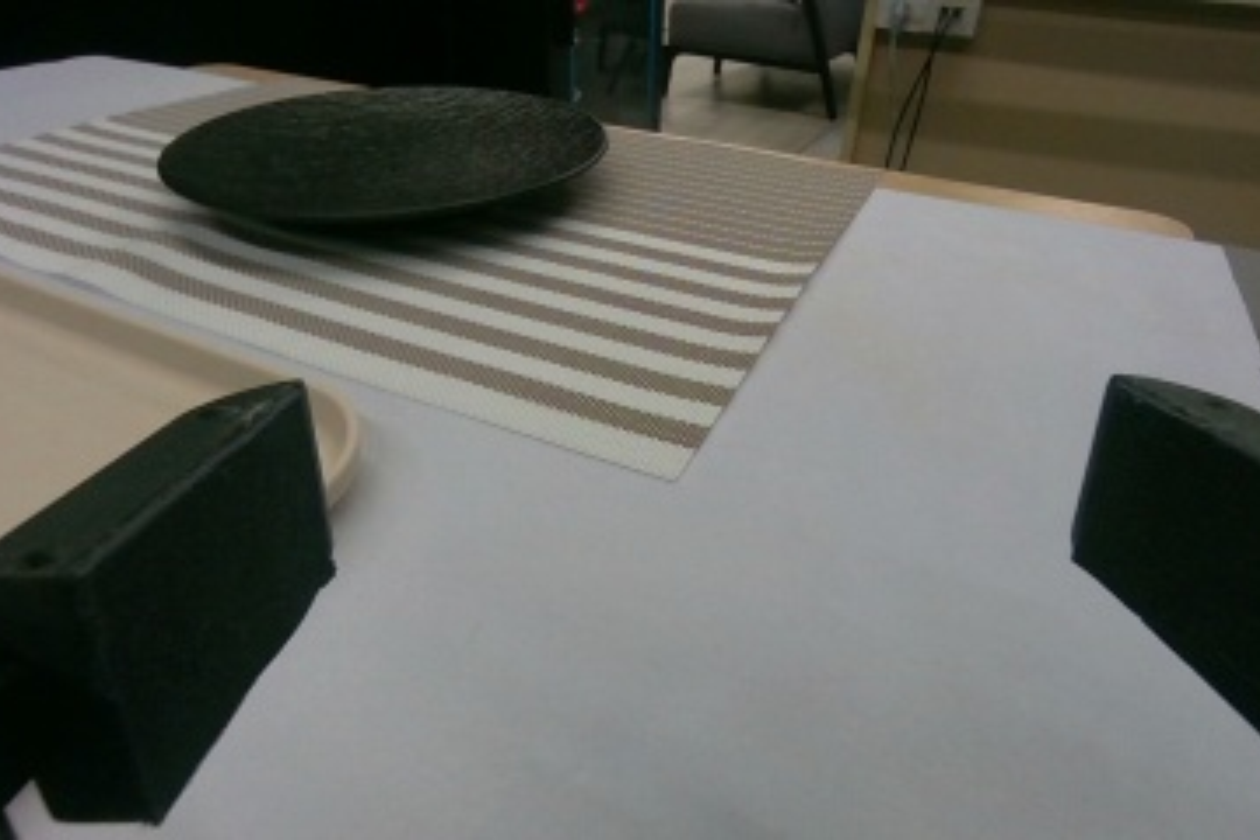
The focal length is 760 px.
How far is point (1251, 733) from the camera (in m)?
0.149
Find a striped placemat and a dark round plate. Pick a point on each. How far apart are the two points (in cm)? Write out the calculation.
Striped placemat: pixel (568, 313), depth ≈ 28.2 cm
Dark round plate: pixel (393, 152), depth ≈ 40.0 cm
Offset across the image ≈ 14.6 cm
Depth offset = 40.0 − 28.2 = 11.8 cm
Straight-line distance = √(offset across the image² + depth offset²) = √(14.6² + 11.8²) = 18.8 cm
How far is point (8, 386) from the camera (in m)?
0.229
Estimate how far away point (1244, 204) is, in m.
1.277
